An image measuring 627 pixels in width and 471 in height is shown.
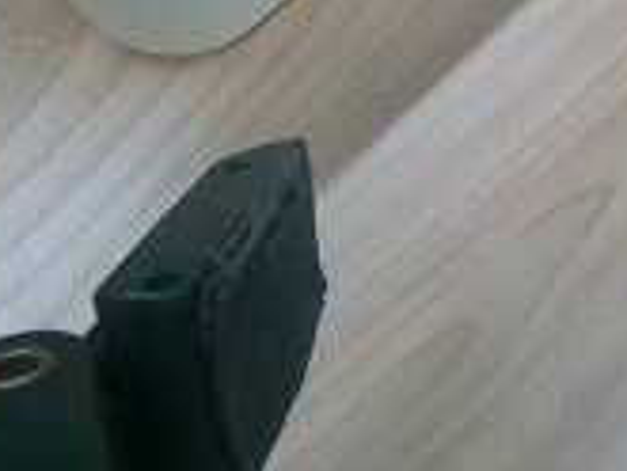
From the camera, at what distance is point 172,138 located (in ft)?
0.689

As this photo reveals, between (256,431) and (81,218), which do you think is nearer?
(256,431)

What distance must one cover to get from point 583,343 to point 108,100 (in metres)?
0.128

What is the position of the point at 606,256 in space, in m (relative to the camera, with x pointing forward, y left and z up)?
(0.188, -0.069, -0.005)

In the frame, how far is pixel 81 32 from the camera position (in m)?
0.221

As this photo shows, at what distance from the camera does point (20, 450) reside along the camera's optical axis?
0.224 ft

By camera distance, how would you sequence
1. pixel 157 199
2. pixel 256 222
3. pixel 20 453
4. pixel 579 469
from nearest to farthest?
pixel 20 453 < pixel 256 222 < pixel 579 469 < pixel 157 199

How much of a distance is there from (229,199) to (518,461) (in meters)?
0.114

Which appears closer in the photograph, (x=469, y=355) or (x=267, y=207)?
(x=267, y=207)

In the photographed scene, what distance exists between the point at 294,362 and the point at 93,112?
0.136 m

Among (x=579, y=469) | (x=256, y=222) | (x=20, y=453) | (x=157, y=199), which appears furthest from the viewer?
(x=157, y=199)

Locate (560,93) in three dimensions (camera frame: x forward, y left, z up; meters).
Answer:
(0.202, -0.062, 0.036)

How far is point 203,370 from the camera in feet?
0.253

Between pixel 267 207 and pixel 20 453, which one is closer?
pixel 20 453

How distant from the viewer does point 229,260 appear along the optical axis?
0.270 feet

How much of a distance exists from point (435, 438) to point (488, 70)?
9.2 centimetres

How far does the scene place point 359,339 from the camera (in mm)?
190

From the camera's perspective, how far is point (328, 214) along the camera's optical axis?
7.87 inches

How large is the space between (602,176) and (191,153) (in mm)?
99

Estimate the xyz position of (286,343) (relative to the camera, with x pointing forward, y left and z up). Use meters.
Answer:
(0.093, 0.002, -0.012)

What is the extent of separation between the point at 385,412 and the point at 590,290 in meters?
0.055

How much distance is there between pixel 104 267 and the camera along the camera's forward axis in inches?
7.96

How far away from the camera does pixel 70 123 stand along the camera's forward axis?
21.4 centimetres
